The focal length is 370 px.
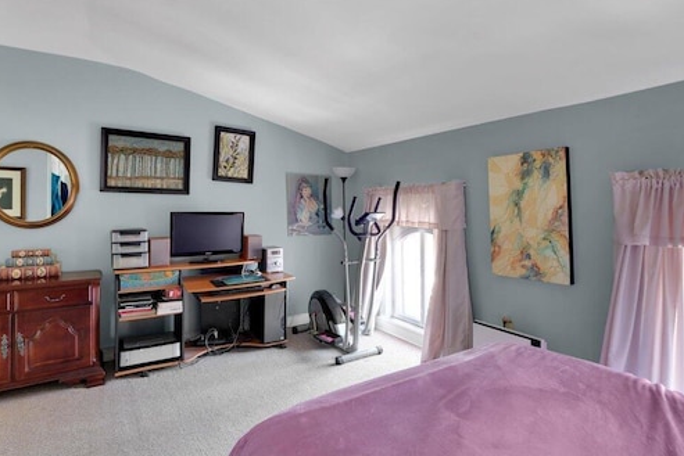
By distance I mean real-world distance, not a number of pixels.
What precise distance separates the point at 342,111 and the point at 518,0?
2.07m

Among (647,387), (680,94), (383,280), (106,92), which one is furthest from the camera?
(383,280)

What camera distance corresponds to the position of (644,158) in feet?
6.69

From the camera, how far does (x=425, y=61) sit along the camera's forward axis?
231cm

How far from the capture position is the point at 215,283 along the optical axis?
3.67 m

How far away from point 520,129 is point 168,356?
353 centimetres

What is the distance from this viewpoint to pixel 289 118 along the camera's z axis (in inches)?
161

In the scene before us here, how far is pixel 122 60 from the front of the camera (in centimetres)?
344

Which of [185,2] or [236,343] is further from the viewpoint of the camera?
[236,343]

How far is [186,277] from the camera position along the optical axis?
3934 mm

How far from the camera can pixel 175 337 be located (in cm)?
354

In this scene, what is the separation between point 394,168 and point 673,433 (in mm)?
3198

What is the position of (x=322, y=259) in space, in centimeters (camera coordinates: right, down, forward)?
(-22, 39, 479)

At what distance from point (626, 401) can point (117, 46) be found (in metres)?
4.07

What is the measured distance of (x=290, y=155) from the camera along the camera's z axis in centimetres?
449

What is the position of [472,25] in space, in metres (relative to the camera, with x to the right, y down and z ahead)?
(0.70, -1.07, 1.85)

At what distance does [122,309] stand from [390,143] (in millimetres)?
2986

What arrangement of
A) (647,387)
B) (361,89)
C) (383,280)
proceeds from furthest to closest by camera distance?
1. (383,280)
2. (361,89)
3. (647,387)

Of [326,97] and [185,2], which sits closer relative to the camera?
[185,2]

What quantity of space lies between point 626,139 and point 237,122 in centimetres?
362

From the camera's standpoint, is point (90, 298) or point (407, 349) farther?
point (407, 349)

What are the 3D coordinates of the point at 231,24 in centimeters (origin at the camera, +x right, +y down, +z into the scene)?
(-70, -131, 236)

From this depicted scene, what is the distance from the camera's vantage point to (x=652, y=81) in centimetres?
194
